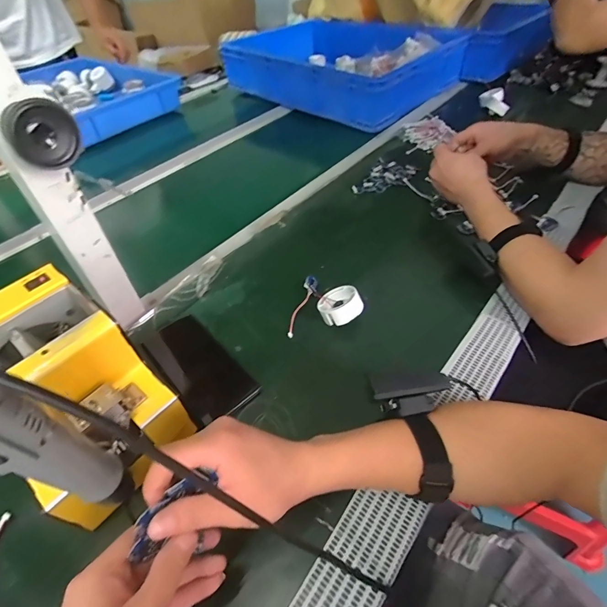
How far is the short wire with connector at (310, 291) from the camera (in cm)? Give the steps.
Edges: (314, 276), (290, 339)
Physical span ~ 9.2 cm
Span in pixels = sqrt((314 - 290)**2 + (339 - 276)**2) = 67 px
Focal length ~ 360 px
Distance = focal length * physical span / span in pixels = 360 * 9.2 / 67 = 49.4 cm
